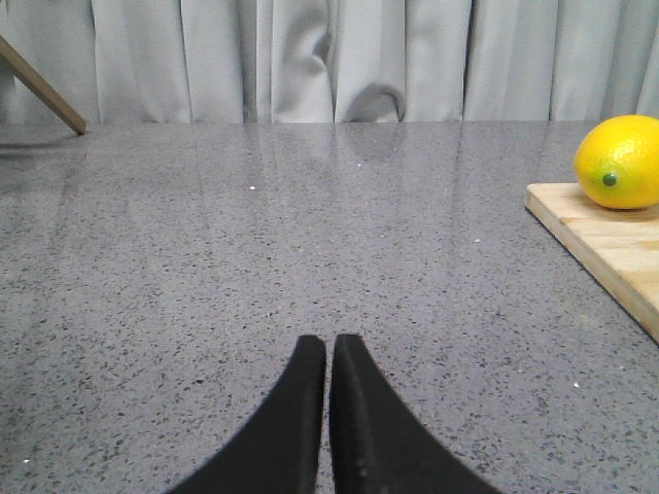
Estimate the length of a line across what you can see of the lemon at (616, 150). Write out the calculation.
Physical size ≈ 6.5 cm
Edges: (616, 116), (616, 208)
Size in pixels = 208 - 116 = 92 px
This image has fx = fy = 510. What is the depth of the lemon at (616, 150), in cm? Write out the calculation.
Depth = focal length × physical size / size in pixels = 510 × 6.5 / 92 = 36.0 cm
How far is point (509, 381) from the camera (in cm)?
23.0
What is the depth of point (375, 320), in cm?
27.4
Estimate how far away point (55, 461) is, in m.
0.19
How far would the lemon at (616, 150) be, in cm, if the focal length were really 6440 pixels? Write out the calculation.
Depth = focal length × physical size / size in pixels = 6440 × 6.5 / 92 = 455.0 cm
